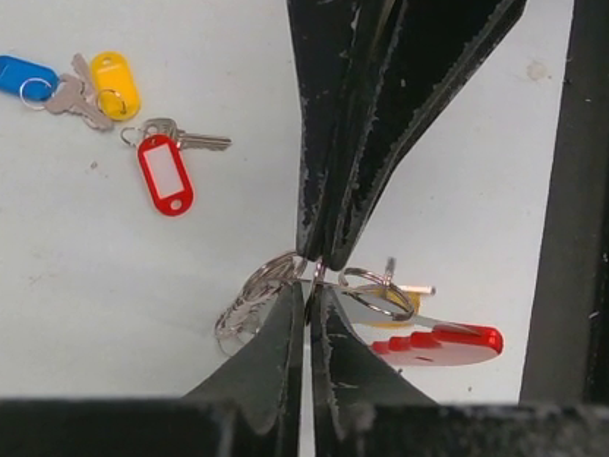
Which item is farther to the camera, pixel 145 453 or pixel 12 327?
pixel 12 327

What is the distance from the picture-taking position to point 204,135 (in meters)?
0.323

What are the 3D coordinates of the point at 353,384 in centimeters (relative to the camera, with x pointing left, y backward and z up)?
(-0.7, -8.4, -2.3)

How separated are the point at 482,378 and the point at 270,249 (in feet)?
0.406

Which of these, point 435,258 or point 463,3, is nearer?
point 463,3

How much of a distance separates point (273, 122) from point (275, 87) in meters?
0.023

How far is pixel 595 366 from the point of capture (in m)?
0.278

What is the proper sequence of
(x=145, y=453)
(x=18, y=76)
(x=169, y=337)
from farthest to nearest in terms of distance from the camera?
(x=18, y=76)
(x=169, y=337)
(x=145, y=453)

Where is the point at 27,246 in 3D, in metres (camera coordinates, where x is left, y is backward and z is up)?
(0.150, -0.310, -0.010)

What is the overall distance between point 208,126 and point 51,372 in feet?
0.504

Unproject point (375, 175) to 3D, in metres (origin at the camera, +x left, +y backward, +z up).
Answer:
(-0.014, -0.114, 0.011)

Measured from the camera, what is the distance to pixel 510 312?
285 mm

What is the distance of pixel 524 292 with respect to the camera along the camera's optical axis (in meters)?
0.288

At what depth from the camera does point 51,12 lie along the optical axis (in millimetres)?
358

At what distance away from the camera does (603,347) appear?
0.279 meters

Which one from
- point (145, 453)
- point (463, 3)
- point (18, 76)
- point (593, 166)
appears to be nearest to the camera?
point (145, 453)

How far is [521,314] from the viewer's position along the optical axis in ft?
0.933

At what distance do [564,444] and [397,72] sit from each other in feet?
0.246

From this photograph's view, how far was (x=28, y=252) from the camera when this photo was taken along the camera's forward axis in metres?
0.309

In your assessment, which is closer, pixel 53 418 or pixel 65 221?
pixel 53 418

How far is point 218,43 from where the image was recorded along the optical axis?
34.2cm

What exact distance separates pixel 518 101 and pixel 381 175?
0.241m

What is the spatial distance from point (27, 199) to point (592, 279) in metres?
0.307
